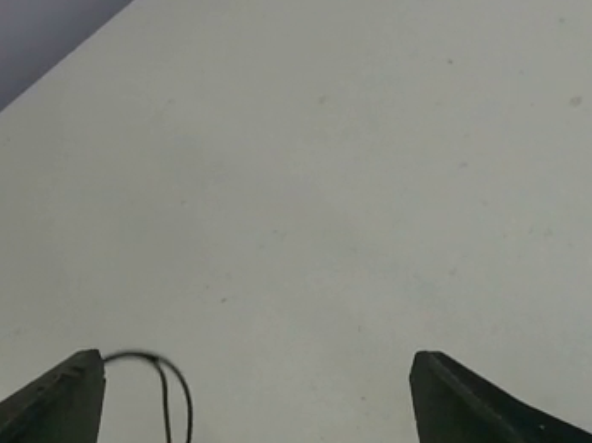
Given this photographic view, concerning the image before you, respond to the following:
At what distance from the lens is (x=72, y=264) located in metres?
0.50

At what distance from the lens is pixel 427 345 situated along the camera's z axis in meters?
0.37

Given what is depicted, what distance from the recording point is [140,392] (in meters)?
0.41

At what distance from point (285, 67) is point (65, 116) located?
215 millimetres

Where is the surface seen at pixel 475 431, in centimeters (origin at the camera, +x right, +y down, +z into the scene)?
(2.9, 3.4, 10.7)

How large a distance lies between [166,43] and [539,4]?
328 mm

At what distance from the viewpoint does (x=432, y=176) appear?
0.44 metres

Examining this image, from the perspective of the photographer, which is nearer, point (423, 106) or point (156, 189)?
point (423, 106)

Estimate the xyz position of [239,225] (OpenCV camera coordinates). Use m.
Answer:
(-0.040, 0.003, 0.470)

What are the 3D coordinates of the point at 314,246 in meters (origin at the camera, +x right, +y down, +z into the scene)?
(0.012, 0.016, 0.437)

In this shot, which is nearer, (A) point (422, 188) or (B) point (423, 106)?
(A) point (422, 188)

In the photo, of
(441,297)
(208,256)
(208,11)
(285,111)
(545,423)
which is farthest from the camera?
(208,11)

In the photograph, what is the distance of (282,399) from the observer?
14.88 inches

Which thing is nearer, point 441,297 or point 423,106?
point 441,297

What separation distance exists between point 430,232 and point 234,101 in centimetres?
21.8

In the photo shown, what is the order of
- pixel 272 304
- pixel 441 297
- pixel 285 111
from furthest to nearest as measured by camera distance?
1. pixel 285 111
2. pixel 272 304
3. pixel 441 297

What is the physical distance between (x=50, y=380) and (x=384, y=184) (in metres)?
0.35

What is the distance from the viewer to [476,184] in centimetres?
42.8

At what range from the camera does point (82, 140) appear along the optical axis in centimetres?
58.7

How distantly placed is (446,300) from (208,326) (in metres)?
0.15

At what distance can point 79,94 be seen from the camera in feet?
2.08

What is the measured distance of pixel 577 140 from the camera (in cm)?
42.5

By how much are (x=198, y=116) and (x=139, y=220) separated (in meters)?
0.11
